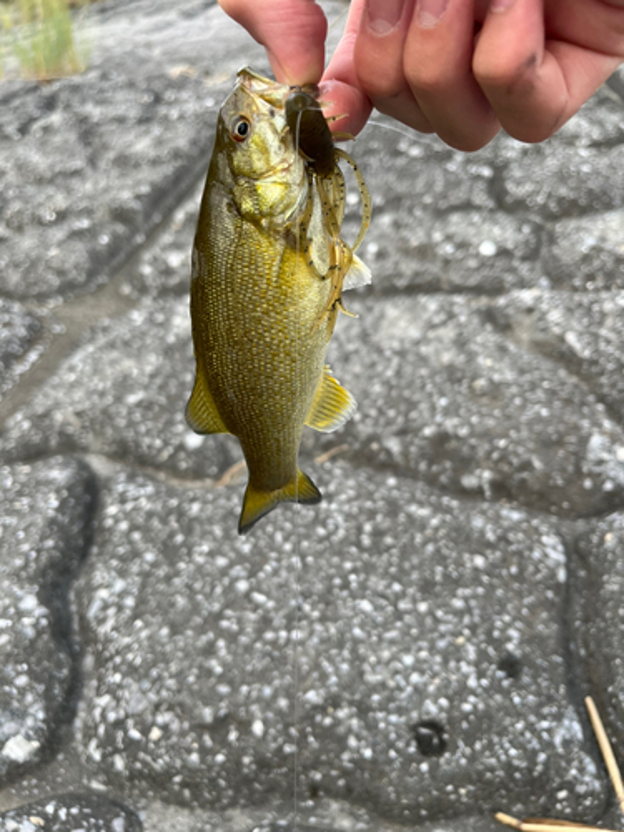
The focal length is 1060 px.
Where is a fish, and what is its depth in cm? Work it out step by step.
Pixel: (270, 292)
Endpoints: (247, 531), (270, 79)
Size in the image = sqrt((270 - 247)**2 + (531 - 79)**2) = 453 px
Physical size ~ 13.8 cm
Distance from the camera = focal length * physical size / size in the image = 1060 * 13.8 / 453 = 32.3 cm
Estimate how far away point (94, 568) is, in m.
0.434
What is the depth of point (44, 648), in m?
0.405
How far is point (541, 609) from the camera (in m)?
0.410
